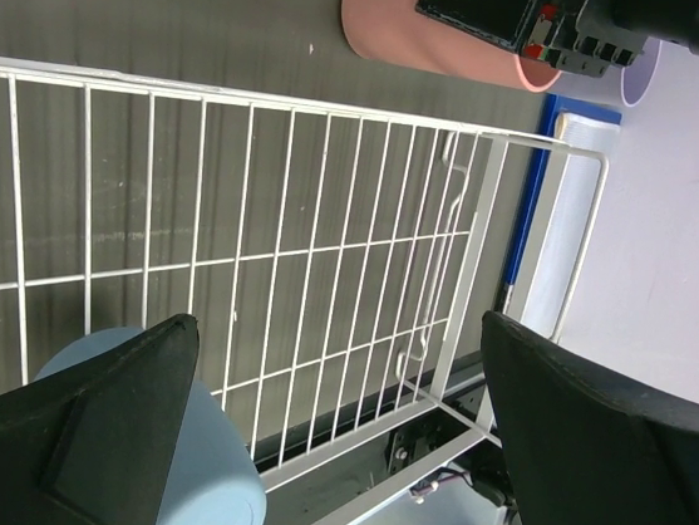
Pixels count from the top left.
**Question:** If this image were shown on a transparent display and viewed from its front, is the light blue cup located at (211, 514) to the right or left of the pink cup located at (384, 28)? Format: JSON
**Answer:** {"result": "left"}

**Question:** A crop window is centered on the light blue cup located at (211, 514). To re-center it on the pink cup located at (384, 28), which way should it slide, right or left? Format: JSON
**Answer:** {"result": "right"}

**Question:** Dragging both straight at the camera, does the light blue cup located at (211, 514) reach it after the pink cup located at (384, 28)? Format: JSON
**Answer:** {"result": "no"}

